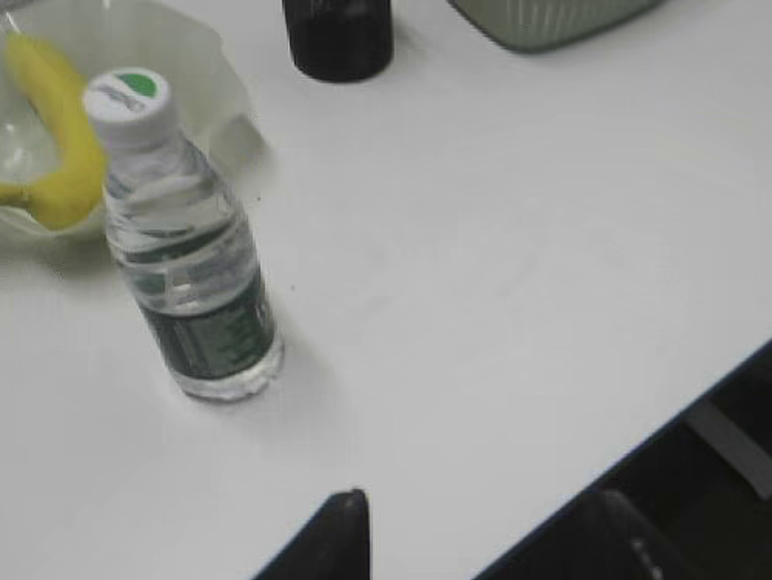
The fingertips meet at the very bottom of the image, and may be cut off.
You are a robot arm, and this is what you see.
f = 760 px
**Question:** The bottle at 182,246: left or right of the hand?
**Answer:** left

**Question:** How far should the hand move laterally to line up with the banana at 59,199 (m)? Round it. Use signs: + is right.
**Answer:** -0.22

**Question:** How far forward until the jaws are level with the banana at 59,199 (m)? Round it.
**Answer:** 0.31

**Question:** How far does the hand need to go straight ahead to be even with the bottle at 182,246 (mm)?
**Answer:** 200

